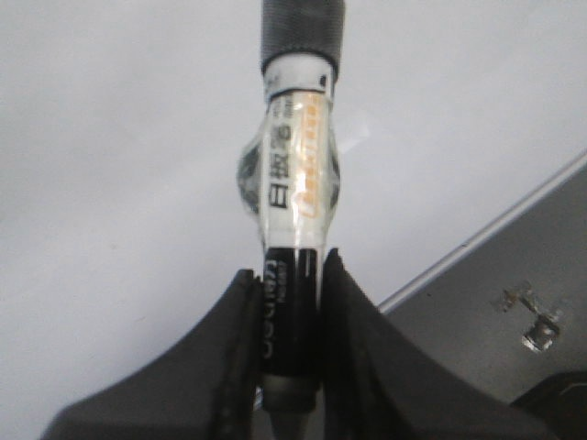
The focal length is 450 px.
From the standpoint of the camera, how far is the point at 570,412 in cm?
84.9

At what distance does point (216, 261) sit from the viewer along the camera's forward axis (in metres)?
0.341

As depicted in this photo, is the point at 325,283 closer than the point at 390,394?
No

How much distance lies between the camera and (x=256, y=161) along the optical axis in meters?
0.119

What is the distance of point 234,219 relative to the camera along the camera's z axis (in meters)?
0.329

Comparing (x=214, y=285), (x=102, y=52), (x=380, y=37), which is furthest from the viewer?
(x=214, y=285)

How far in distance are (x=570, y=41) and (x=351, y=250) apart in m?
0.244

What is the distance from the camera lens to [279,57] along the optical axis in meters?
0.115

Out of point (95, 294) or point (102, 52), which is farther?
point (95, 294)

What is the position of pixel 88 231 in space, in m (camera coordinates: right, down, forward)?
(-0.132, 0.020, 0.290)

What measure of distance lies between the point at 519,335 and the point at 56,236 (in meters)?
1.070

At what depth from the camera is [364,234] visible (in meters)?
0.387

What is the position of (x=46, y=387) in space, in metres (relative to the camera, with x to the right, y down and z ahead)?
(-0.185, 0.140, 0.337)

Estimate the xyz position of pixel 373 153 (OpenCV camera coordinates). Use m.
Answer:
(0.061, -0.036, 0.347)

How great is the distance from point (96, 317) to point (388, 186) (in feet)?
0.796

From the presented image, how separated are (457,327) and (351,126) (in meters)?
0.923

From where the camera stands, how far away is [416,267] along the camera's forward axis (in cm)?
43.7

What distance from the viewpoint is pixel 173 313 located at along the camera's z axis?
349 millimetres

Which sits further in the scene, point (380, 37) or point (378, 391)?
point (380, 37)

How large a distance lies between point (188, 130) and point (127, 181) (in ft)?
0.163

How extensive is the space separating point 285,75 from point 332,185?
3.1cm

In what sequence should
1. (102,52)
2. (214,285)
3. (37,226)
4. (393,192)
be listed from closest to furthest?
(102,52), (37,226), (214,285), (393,192)

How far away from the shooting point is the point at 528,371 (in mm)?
1027
